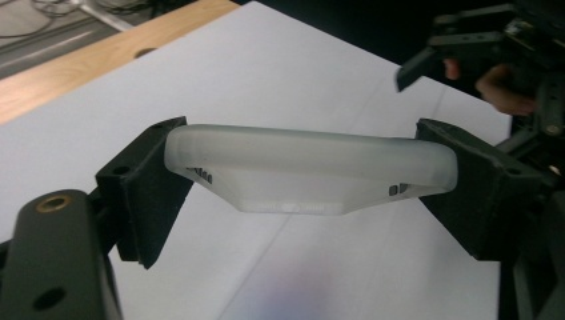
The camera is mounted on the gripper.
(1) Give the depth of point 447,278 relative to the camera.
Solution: Roughly 27.1 centimetres.
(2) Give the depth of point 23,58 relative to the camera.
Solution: Roughly 133.2 centimetres.
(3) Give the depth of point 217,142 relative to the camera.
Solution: Roughly 7.7 centimetres.
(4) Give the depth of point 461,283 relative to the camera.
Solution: Roughly 27.1 centimetres.
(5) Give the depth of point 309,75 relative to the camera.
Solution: Roughly 44.0 centimetres.
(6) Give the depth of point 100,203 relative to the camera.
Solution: Roughly 7.1 centimetres.
